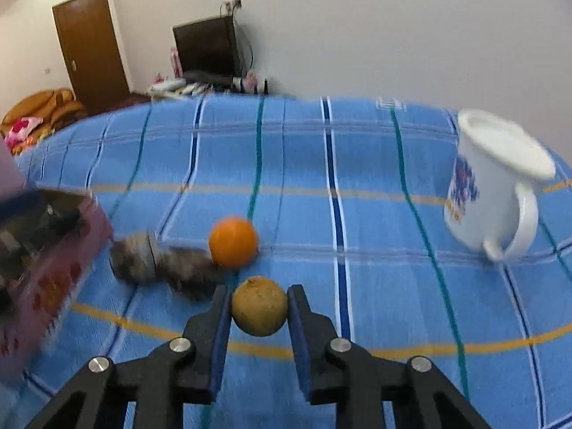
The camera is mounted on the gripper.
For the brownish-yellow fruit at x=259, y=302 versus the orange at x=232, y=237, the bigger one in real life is the orange.
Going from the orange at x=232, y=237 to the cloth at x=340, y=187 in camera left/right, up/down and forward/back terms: 9.9 cm right, 4.5 cm up and 7.5 cm forward.
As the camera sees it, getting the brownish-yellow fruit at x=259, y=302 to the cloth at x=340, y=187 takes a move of 8.2 cm right, 6.7 cm up and 15.3 cm forward.
